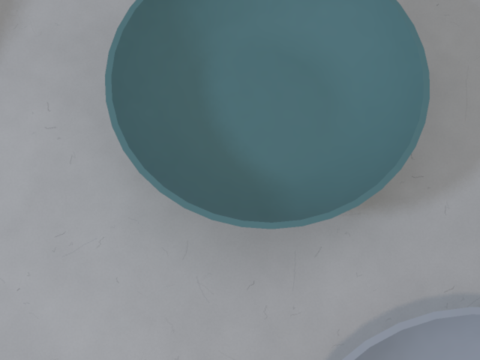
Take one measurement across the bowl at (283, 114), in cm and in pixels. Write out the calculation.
True size ≈ 14.6 cm
Endpoints: (109, 114), (426, 114)
Size in pixels = 426 − 109 = 317 px
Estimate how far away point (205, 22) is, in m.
0.392
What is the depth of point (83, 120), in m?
0.385
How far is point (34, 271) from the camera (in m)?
0.356
